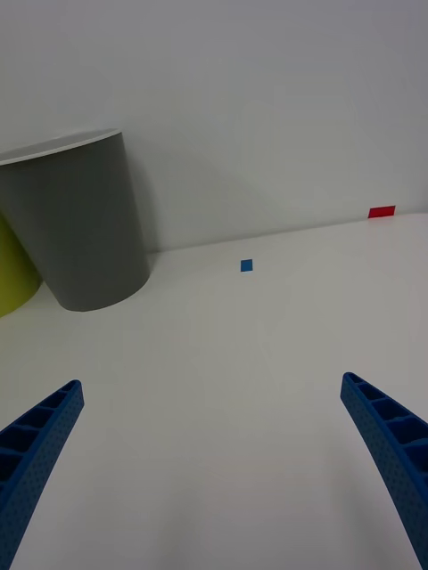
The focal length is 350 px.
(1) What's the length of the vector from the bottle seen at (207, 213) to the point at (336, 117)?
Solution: Not in view
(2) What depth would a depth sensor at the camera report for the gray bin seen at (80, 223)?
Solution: 45.1 centimeters
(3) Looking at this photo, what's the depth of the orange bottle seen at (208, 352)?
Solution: Not in this picture
